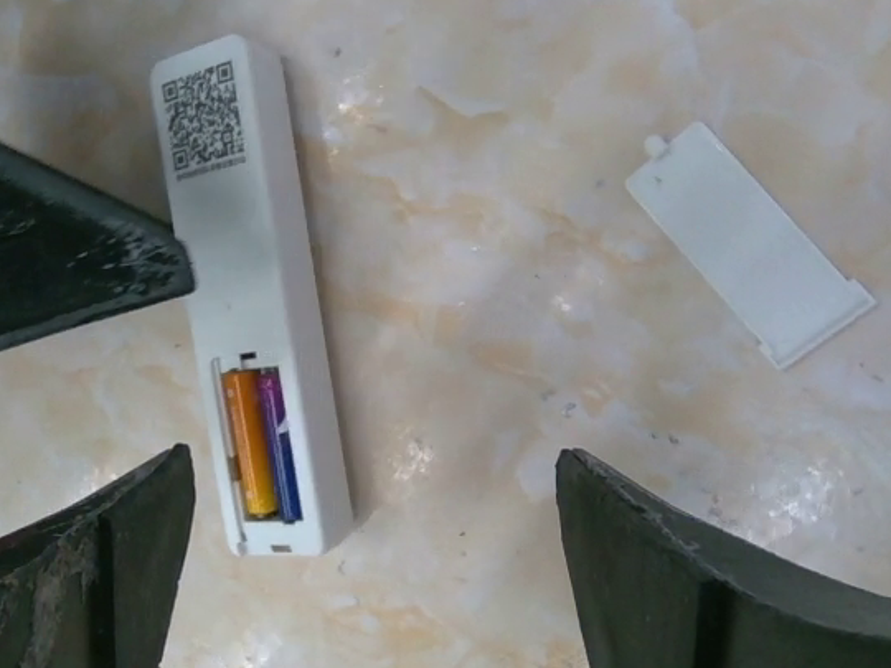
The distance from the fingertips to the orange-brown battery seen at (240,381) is 2.9 inches.
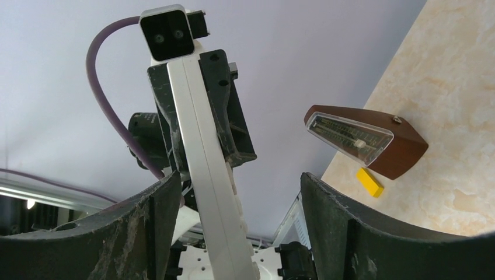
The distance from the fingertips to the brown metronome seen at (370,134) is 14.0 inches.
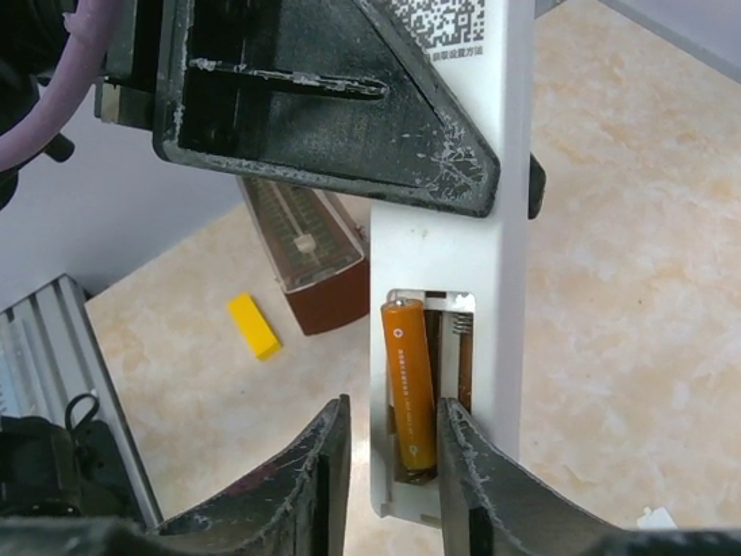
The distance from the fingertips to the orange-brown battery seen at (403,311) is 1.1 inches.
